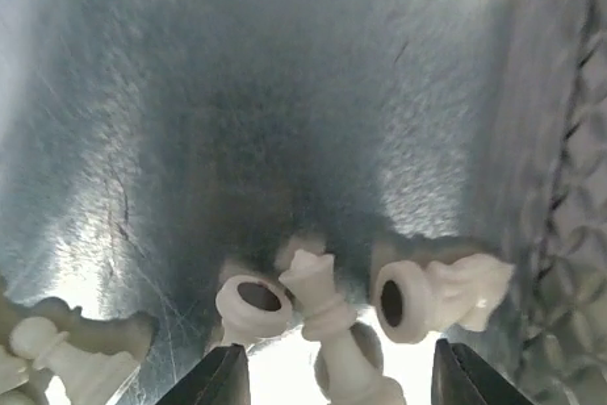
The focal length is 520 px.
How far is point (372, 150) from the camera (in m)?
0.12
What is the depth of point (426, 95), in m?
0.12
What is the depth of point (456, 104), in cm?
12.1
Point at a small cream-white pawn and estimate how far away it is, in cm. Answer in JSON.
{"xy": [95, 379], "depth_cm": 10.6}
